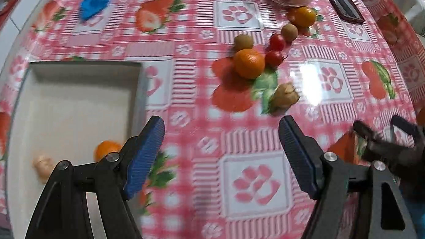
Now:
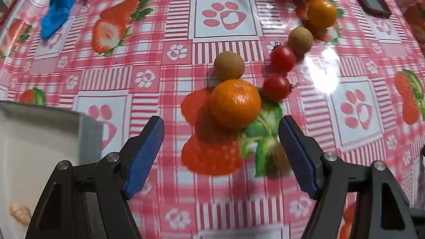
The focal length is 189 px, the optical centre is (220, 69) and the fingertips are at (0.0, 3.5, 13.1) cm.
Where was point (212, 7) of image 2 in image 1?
[229, 8]
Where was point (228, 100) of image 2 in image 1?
[246, 58]
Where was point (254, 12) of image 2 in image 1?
[258, 14]
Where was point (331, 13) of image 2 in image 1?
[311, 16]
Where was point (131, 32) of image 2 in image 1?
[170, 19]
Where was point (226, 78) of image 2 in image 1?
[243, 48]
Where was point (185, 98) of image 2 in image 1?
[214, 62]
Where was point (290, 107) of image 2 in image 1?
[283, 73]
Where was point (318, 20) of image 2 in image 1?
[302, 21]
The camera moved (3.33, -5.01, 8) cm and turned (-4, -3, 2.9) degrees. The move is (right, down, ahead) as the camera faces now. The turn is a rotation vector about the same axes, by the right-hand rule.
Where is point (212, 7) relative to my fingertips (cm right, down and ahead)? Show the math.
In image 1: (229, 8)
Lens distortion: small
With the camera's turn undone = (229, 8) rotated by (4, 3, -2.9) degrees = (236, -8)
Shift in x = 236 - 212 = 24 px
Pixels from centre = 236 - 220 = 16 px
Depth = (focal length * move right - pixels from centre * move ahead) / shift = (189 * 3.33 - 16 * 8) / 24 = (629.37 - 128) / 24 = 501.37 / 24 = 20.9 cm
Right of the camera ~ -0.9 cm
Down from the camera ~ -7.2 cm
Offset = (right, down, depth) - fingertips = (-0.9, -7.2, 20.9) - (0.0, 3.5, 13.1) = (-0.9, -10.7, 7.8) cm
If I closed now, would that point be between the fingertips? no
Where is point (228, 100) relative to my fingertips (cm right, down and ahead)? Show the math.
In image 1: (246, 58)
Lens distortion: small
With the camera's turn undone = (246, 58) rotated by (4, 3, -2.9) degrees = (255, 43)
Shift in y = 43 - 100 = -57 px
Pixels from centre = 43 - 69 = -26 px
Depth = (focal length * move down - pixels from centre * move ahead) / shift = (189 * (-5.01) - (-26) * 8) / (-57) = (-946.89 - (-208)) / (-57) = -738.89 / (-57) = 13.0 cm
Right of the camera = (x - centre x) * depth / focal length = (228 - 220) * 13.0 / 189 = 0.6 cm
Down from the camera = (y - centre y) * depth / focal length = (100 - 69) * 13.0 / 189 = 2.1 cm
Offset = (right, down, depth) - fingertips = (0.6, 2.1, 13.0) - (0.0, 3.5, 13.1) = (0.6, -1.4, -0.1) cm
If I closed now, would that point be between the fingertips? maybe
